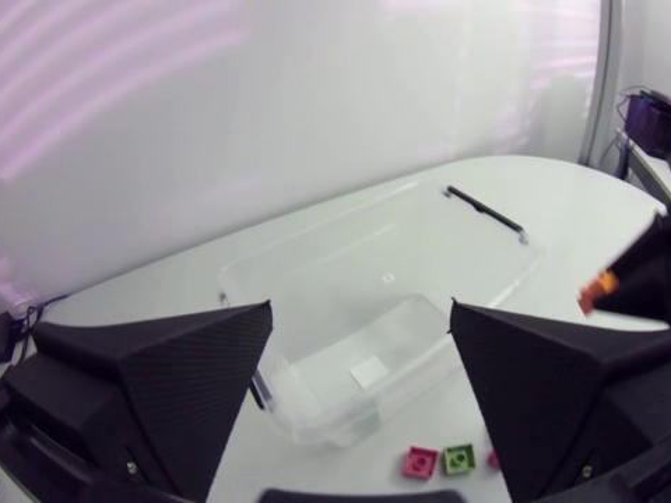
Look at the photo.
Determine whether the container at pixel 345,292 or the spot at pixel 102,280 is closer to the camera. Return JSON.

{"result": "container at pixel 345,292"}

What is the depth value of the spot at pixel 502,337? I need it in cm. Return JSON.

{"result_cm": 7.1}

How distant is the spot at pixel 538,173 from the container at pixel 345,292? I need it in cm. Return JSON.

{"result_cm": 65.5}

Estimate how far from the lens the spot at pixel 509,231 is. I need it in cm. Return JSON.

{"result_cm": 28.9}

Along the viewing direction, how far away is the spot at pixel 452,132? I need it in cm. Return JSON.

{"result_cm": 73.8}

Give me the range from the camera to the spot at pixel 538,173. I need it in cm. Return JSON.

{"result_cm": 69.4}

